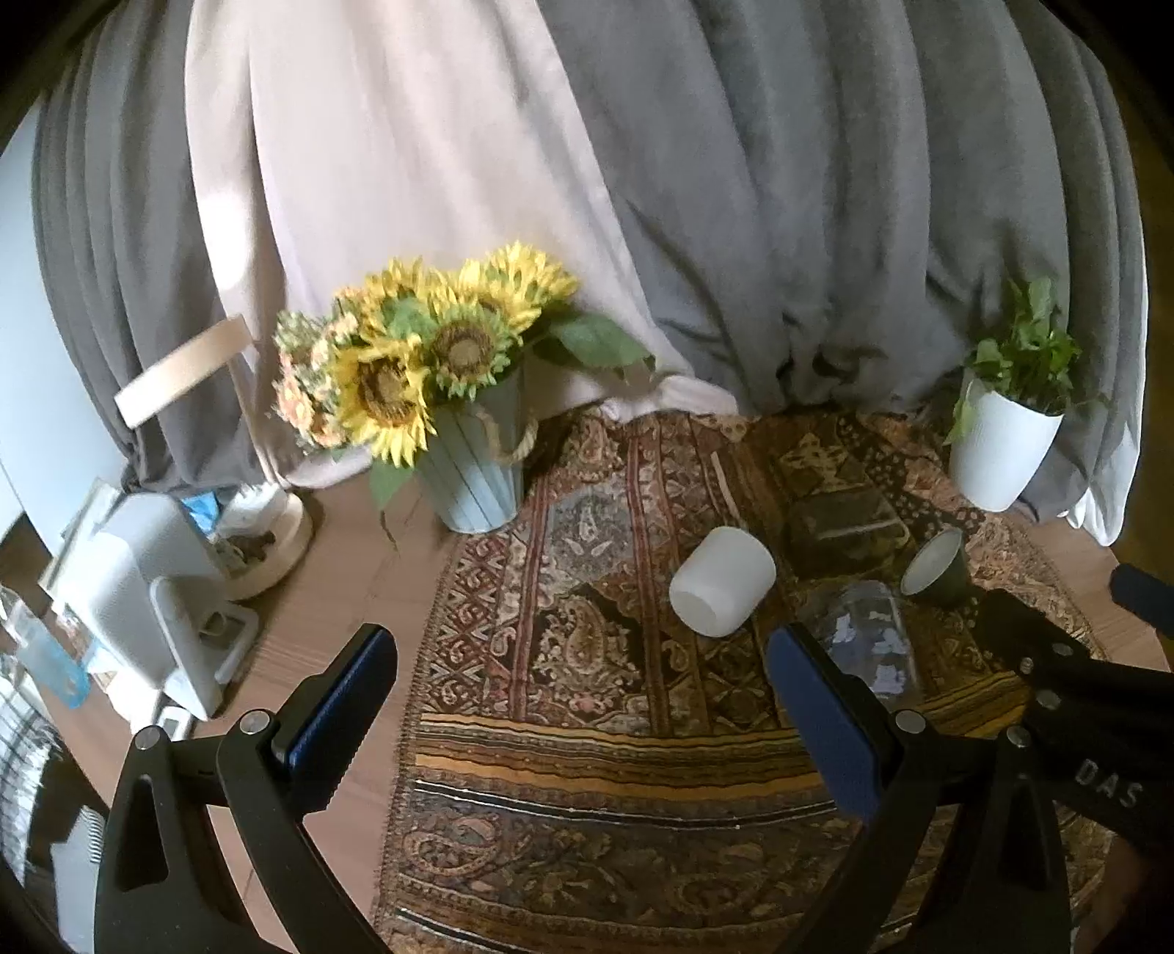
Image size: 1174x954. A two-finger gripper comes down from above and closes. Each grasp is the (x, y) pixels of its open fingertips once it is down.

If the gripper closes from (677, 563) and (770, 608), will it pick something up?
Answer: Yes

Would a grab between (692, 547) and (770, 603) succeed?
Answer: Yes

